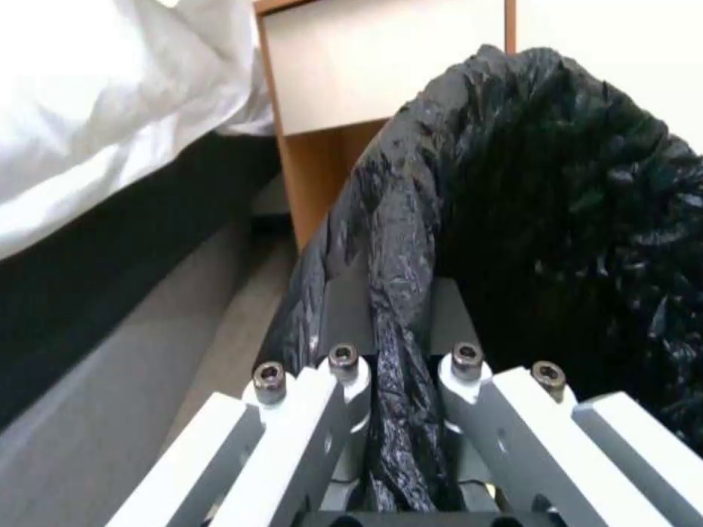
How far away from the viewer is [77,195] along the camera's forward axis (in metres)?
0.357

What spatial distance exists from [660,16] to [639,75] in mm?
79

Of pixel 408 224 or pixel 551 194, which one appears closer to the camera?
pixel 408 224

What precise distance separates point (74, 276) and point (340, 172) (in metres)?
0.609

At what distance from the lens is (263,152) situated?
2.585 ft

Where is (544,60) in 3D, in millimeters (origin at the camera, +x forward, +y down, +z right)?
(158, -66, 83)

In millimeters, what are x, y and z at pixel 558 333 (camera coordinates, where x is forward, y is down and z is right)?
(220, 31, 124)

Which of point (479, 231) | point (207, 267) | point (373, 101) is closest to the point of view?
point (479, 231)

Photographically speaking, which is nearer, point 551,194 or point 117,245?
point 551,194

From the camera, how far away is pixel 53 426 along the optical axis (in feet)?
1.249

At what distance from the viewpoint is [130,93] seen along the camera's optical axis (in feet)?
1.292

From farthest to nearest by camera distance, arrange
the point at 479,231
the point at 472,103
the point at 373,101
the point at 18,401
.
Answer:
the point at 373,101, the point at 18,401, the point at 479,231, the point at 472,103

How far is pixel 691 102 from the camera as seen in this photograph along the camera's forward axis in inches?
28.91

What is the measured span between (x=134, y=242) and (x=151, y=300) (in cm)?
9.7

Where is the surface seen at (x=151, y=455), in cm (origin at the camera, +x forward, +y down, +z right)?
(52.7, 20.7, -28.7)

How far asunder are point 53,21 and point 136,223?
18.9 centimetres

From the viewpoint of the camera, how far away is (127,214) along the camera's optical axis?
454mm

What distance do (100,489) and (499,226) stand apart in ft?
1.628

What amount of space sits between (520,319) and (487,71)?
0.392 feet

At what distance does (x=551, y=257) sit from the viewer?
206 millimetres

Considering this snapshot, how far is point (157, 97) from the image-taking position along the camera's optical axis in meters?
0.429

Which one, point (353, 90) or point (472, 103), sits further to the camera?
point (353, 90)

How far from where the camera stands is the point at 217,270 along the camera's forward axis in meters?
0.797
